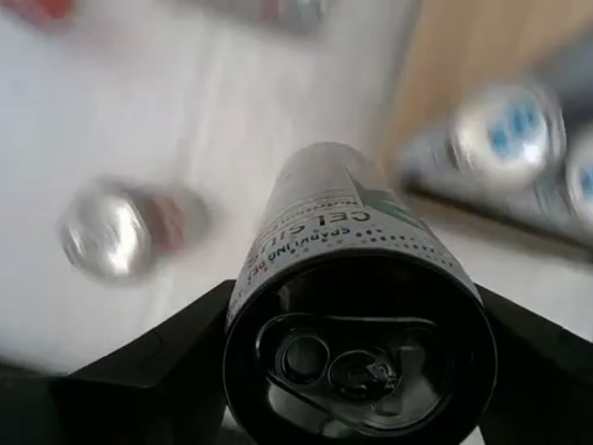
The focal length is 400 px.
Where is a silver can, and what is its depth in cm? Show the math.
Pixel: (508, 125)
Edges: (453, 151), (563, 121)
Apparent size = √((563 - 453)² + (151 - 121)²) = 114 px
Physical size ≈ 5.2 cm
Depth = focal length · physical size / apparent size = 400 · 5.2 / 114 = 18.2 cm
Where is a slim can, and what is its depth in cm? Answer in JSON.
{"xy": [360, 351], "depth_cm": 7.8}
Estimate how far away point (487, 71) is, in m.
0.314
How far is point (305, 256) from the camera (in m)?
0.077
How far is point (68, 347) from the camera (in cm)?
37.4
